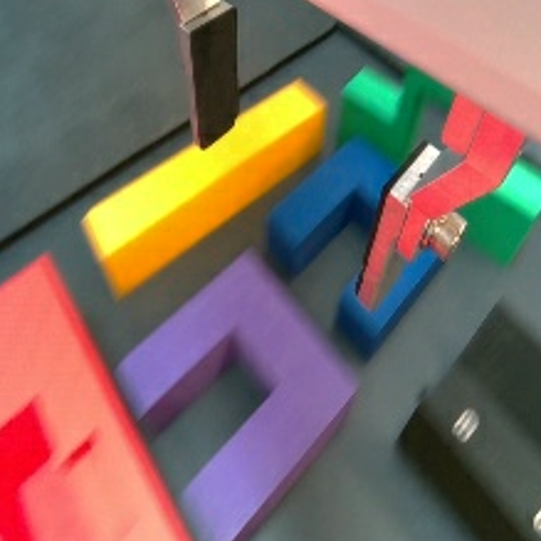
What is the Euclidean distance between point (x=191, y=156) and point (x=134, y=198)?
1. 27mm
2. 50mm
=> 2.
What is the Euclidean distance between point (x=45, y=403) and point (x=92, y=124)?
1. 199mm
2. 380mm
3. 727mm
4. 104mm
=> 1.
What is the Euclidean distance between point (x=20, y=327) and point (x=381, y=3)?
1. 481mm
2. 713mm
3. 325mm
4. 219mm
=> 4.
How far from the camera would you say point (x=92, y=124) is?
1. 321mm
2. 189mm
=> 1.
